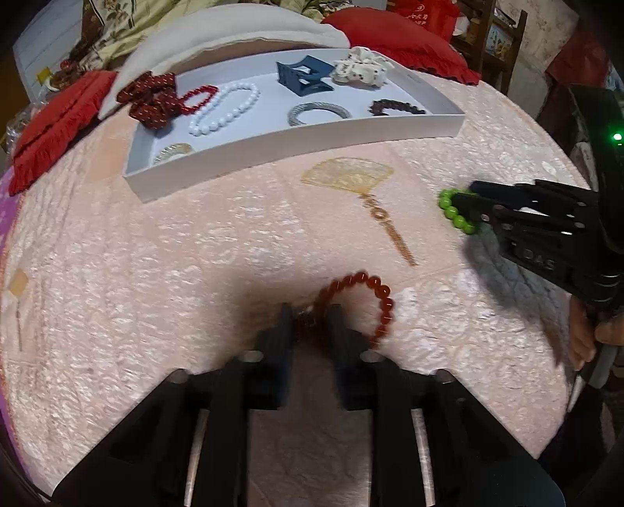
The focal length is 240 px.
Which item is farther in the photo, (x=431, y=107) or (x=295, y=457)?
(x=431, y=107)

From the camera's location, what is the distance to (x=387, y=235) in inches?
6.03

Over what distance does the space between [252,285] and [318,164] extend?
0.108 meters

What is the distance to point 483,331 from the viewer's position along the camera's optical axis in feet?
0.403

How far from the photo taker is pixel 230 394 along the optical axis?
61 mm

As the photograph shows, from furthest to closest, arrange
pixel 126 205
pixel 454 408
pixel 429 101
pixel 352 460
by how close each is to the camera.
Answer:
pixel 429 101 → pixel 126 205 → pixel 352 460 → pixel 454 408

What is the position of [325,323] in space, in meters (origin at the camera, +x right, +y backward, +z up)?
(0.009, -0.127, -0.036)

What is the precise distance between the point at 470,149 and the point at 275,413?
30.8cm

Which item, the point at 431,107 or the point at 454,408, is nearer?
the point at 454,408

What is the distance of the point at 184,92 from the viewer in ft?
0.795

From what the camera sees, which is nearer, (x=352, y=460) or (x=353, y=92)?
(x=352, y=460)

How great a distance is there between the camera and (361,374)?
0.242 feet

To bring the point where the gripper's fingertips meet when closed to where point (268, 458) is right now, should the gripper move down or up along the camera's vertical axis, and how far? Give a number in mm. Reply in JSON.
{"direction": "down", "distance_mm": 70}

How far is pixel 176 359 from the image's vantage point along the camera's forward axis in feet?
0.368

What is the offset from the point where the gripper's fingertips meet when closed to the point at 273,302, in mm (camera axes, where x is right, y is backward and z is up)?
(-19, 0, 9)

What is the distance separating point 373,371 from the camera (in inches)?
2.84

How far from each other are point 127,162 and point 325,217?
6.45 inches

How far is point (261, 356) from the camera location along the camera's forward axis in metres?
0.079

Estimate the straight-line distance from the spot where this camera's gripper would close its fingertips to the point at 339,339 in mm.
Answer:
41

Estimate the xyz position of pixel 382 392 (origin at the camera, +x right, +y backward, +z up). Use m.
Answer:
(0.022, -0.061, -0.041)

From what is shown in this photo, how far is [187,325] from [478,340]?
0.590ft

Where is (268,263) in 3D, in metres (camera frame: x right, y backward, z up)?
(-0.024, -0.141, -0.005)

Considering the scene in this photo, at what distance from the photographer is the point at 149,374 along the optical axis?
0.348ft

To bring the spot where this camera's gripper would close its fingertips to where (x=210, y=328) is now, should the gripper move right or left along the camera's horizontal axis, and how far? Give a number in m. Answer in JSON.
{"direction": "left", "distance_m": 0.054}

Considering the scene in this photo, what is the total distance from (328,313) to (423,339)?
61 millimetres

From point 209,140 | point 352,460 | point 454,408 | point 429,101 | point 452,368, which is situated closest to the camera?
point 454,408

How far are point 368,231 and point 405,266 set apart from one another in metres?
0.033
